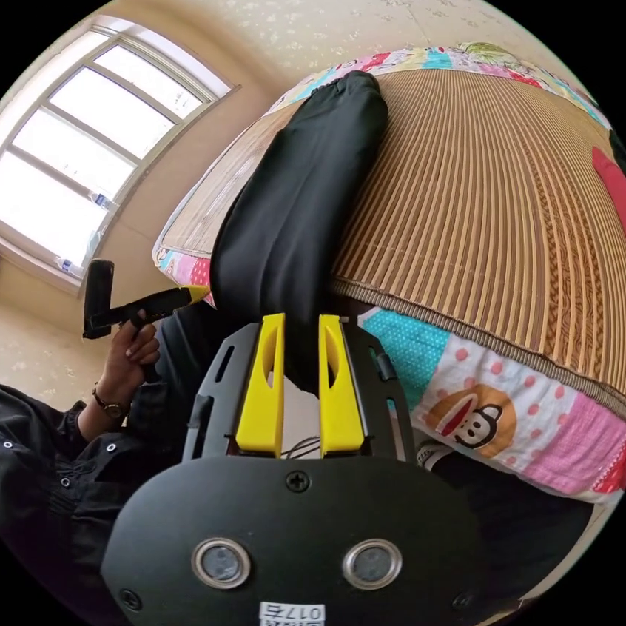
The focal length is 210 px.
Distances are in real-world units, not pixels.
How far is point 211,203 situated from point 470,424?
0.67 metres

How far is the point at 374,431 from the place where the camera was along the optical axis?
0.06 metres

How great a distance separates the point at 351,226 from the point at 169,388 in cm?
37.5

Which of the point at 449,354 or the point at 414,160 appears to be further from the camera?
the point at 414,160

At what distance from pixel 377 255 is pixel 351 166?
0.11 metres

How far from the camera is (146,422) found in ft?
0.82

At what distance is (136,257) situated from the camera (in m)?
0.95

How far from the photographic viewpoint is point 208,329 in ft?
1.17

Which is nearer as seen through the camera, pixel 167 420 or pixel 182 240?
pixel 167 420

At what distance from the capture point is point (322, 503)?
0.04m

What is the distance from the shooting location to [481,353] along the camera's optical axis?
109 millimetres

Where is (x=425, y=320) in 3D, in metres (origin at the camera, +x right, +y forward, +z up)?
(0.077, 0.132, -0.004)

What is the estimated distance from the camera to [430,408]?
134mm

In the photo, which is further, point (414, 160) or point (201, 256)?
point (201, 256)

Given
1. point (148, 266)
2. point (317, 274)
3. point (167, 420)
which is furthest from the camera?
point (148, 266)

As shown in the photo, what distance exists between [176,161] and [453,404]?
1.60 m

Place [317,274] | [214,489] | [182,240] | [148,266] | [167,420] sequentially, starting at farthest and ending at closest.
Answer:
1. [148,266]
2. [182,240]
3. [167,420]
4. [317,274]
5. [214,489]

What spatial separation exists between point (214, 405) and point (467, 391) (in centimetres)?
15.0

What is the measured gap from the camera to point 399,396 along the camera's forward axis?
0.07 metres

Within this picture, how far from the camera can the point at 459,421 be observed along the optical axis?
118mm

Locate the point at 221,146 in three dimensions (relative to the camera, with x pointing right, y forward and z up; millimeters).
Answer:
(-588, 1051, 1136)

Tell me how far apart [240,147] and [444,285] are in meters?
0.91

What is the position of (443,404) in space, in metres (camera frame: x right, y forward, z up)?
(0.095, 0.125, -0.064)
